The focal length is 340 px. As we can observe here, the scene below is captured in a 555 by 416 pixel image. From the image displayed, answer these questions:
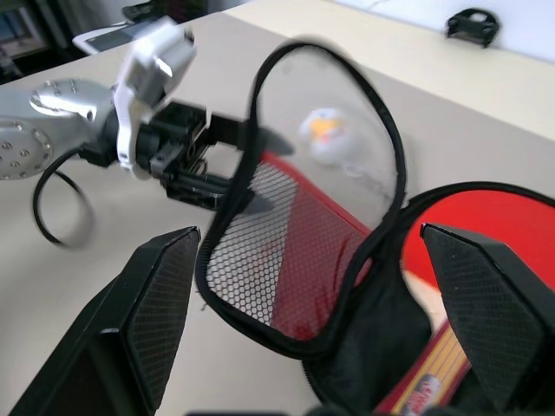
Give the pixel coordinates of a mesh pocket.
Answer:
(277,233)

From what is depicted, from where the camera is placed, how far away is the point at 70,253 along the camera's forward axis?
30.1cm

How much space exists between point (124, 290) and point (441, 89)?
1.742ft

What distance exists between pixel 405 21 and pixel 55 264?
0.723 metres

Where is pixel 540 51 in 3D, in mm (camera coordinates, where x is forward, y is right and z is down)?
(544, 431, -251)

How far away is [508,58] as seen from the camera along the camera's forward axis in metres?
0.550

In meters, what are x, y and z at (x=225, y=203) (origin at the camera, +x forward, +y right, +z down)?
(0.204, -0.028, -0.003)

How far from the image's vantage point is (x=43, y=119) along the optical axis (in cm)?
25.4

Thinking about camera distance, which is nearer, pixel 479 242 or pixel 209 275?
pixel 479 242

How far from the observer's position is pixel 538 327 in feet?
0.197

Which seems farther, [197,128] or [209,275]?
[197,128]

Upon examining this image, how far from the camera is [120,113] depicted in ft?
0.812

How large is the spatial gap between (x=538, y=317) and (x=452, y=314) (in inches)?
1.17

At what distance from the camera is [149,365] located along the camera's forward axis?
6.8cm

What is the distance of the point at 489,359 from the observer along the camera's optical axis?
0.240 feet

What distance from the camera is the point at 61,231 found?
315 mm

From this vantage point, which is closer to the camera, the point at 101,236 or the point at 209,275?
the point at 209,275

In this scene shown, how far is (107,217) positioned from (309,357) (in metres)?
0.228
